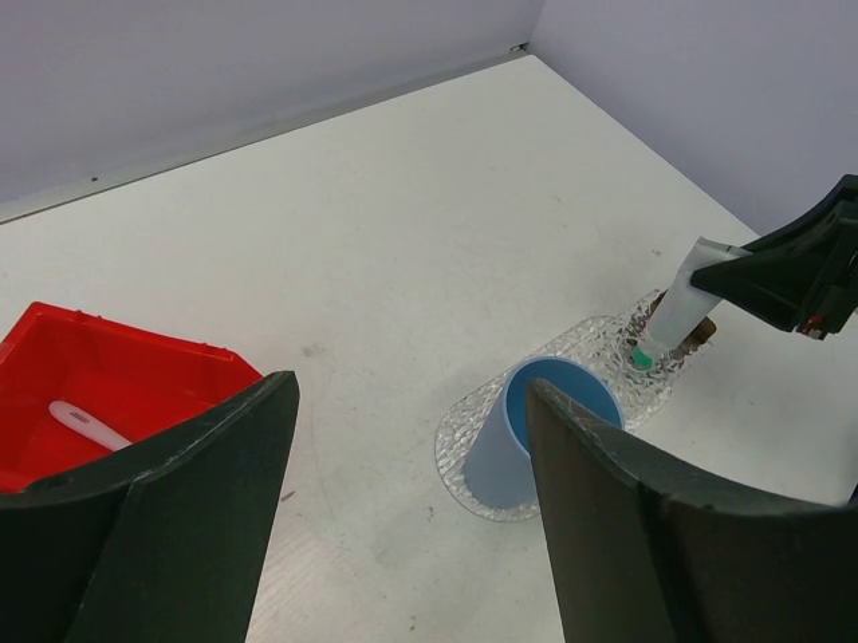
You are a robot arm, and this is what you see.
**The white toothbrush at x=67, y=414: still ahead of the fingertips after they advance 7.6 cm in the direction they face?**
yes

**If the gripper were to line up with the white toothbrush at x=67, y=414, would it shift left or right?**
left

